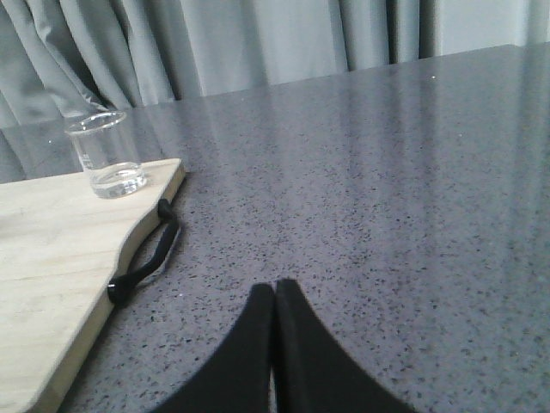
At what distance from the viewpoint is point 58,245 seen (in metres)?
0.298

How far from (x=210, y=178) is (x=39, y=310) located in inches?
7.86

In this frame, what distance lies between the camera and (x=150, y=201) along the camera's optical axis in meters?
0.337

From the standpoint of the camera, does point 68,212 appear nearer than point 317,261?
No

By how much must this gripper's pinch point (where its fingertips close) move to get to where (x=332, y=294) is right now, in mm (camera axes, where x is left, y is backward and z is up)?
(-29, -111, -21)

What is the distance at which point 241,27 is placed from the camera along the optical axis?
0.678 m

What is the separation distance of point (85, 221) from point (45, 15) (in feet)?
1.633

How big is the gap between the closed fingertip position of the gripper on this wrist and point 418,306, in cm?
11.8

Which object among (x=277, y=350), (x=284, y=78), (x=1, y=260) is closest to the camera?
(x=277, y=350)

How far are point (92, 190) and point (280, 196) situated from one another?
0.172m

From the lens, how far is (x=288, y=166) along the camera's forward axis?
39.7 centimetres

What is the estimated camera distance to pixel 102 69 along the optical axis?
699mm

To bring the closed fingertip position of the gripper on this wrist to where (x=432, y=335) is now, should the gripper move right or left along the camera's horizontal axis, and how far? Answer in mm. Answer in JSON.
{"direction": "right", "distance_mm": 70}

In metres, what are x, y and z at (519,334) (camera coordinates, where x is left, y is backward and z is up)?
(-0.105, -0.185, -0.060)

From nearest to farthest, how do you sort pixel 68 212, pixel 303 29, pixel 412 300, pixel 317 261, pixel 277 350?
pixel 277 350 → pixel 412 300 → pixel 317 261 → pixel 68 212 → pixel 303 29

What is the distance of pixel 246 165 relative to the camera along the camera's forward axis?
418mm

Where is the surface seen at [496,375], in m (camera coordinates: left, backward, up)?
(-0.087, -0.169, -0.071)

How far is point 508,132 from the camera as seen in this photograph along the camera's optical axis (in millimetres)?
379

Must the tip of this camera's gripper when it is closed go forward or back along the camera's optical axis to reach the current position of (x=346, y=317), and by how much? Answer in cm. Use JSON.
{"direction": "forward", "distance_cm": 9.5}

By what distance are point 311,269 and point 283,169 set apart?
15.9 cm

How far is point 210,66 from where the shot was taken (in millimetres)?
702

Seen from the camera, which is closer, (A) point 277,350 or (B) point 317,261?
(A) point 277,350

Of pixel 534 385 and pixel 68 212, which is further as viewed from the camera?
pixel 68 212

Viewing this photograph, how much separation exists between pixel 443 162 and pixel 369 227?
112 millimetres

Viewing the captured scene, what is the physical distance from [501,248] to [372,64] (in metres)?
0.513

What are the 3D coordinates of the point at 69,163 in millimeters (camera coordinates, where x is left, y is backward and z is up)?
(257, -521, 42)

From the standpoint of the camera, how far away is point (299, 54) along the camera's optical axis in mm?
695
